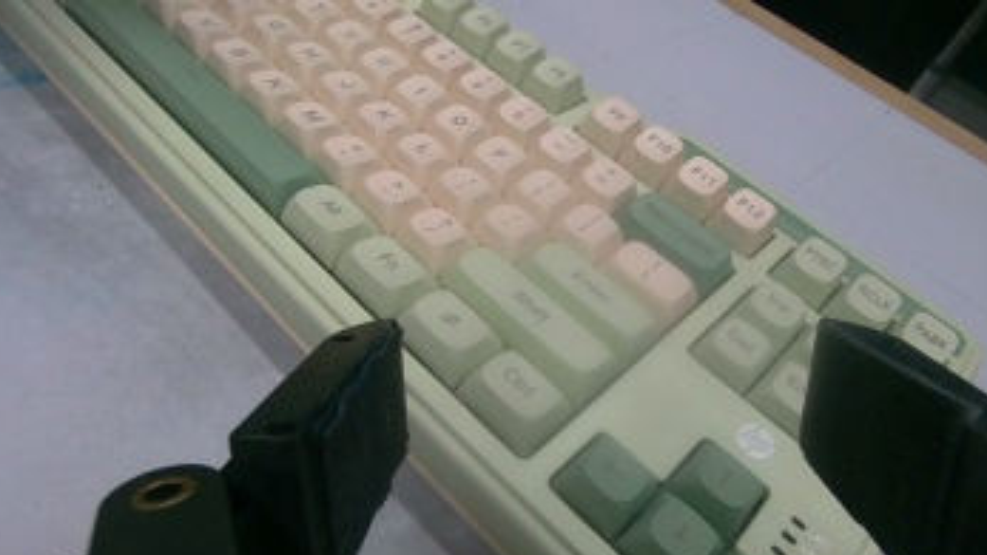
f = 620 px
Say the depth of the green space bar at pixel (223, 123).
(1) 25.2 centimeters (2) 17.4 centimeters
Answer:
(2) 17.4 centimeters
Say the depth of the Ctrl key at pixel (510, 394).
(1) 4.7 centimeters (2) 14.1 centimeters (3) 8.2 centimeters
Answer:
(2) 14.1 centimeters
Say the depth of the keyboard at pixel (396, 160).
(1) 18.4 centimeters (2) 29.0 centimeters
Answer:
(1) 18.4 centimeters
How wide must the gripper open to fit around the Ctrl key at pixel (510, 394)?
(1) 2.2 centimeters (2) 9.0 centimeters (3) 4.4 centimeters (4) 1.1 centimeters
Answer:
(1) 2.2 centimeters
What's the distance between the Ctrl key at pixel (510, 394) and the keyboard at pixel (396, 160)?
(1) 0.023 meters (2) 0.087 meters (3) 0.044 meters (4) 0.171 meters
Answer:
(2) 0.087 meters
